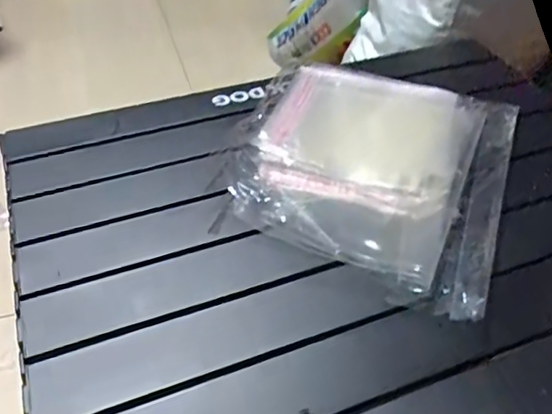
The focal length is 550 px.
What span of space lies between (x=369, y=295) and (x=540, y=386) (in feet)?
0.429

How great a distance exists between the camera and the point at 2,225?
1.084 metres

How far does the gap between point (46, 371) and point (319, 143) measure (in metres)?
0.309

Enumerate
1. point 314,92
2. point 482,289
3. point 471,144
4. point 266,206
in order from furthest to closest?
point 314,92
point 471,144
point 266,206
point 482,289

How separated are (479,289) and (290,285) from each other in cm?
14.5

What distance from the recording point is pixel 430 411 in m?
0.365

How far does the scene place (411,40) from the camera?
2.732 ft

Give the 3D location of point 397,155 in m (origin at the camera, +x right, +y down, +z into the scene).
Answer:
(0.116, -0.050, 0.527)

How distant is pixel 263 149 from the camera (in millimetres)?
538

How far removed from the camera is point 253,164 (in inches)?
20.72

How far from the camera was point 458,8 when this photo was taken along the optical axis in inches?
29.73

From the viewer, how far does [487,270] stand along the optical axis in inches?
17.28

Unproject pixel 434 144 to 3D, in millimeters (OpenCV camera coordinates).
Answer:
(157, -62, 546)

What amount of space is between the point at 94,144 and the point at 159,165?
0.252 feet

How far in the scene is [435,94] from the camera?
2.020 ft

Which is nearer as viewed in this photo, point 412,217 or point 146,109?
point 412,217

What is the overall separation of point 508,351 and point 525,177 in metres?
0.190

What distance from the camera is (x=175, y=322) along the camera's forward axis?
1.357 feet

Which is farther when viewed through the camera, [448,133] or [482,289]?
[448,133]

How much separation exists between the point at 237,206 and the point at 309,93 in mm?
186

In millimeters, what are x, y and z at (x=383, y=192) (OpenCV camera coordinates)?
(98, -13, 507)

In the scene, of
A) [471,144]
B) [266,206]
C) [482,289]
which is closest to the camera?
[482,289]

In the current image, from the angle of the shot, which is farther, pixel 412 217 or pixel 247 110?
pixel 247 110
